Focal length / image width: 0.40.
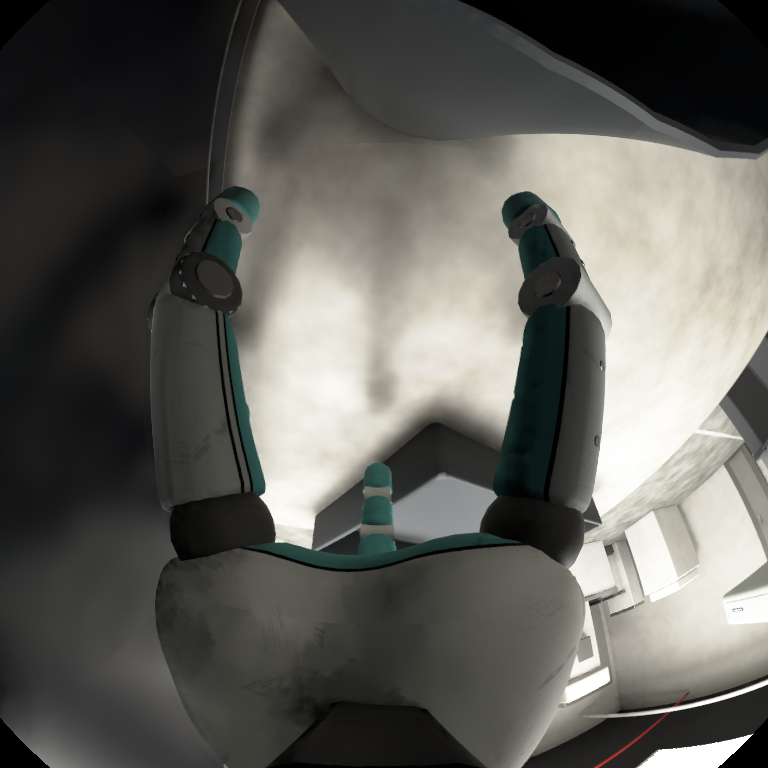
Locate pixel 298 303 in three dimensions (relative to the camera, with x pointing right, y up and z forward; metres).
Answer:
(-0.049, 0.046, 0.166)

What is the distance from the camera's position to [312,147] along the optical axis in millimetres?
110

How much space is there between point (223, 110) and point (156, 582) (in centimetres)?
19.9

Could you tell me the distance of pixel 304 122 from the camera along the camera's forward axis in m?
0.102

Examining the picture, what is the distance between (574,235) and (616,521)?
4.649m

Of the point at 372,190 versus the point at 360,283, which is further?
the point at 360,283

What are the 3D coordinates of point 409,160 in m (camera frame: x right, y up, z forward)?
(0.012, 0.104, 0.116)

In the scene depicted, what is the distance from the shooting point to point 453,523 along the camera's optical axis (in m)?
0.356

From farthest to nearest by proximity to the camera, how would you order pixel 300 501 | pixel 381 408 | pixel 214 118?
pixel 300 501 > pixel 381 408 > pixel 214 118

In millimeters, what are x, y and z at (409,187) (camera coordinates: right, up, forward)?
(12, 94, 125)

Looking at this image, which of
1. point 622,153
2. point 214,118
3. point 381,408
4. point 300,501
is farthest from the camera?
point 300,501

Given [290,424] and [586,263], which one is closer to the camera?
[586,263]

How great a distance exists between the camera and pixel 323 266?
15.2cm

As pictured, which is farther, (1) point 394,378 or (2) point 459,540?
(1) point 394,378

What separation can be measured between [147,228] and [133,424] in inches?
2.40

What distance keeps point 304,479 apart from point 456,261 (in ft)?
0.797

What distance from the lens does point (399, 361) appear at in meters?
0.195

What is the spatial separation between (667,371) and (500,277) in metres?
0.212

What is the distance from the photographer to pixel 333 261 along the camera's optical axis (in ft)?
0.494

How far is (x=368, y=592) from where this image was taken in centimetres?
3.4

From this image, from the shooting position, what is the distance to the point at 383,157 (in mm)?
115

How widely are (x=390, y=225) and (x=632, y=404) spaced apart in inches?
10.70

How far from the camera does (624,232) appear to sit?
129 millimetres
